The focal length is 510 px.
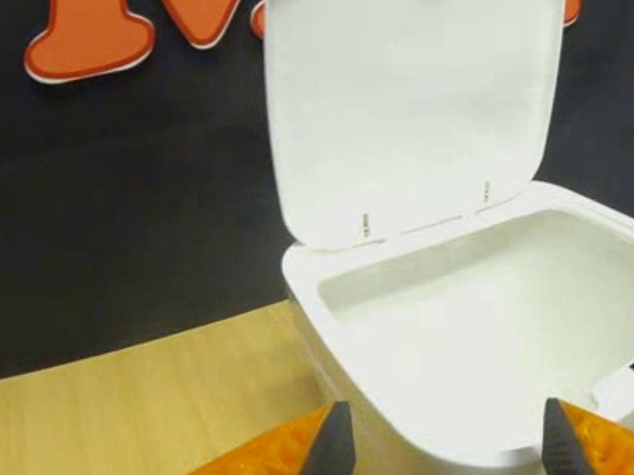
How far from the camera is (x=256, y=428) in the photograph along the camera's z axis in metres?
0.501

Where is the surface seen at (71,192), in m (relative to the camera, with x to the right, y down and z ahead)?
(-0.238, -0.042, 0.440)

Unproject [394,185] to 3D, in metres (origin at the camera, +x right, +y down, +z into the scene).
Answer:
(0.045, -0.034, 0.287)

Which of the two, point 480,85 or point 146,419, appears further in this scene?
point 146,419

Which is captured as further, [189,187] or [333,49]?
[189,187]

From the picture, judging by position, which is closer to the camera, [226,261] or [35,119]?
[35,119]

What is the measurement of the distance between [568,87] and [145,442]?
69.2 centimetres

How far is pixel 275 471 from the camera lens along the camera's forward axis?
0.351 feet

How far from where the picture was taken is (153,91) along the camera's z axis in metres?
0.415

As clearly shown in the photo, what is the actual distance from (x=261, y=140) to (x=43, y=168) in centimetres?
21.8

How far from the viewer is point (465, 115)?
0.277 metres

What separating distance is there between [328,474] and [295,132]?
18.4 cm

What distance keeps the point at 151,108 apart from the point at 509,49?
311mm

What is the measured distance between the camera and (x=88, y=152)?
424 mm

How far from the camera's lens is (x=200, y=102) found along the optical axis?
43.9cm

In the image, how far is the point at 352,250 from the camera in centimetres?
29.7

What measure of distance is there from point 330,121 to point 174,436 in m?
0.431

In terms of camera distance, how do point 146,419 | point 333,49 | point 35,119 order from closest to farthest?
1. point 333,49
2. point 35,119
3. point 146,419

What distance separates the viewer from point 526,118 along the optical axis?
0.963 ft

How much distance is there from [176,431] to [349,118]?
0.435 m

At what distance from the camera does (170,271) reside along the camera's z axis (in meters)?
0.542

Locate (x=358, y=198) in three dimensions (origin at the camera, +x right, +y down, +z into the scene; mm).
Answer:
(23, -25, 283)

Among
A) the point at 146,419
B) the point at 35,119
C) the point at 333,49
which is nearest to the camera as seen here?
the point at 333,49
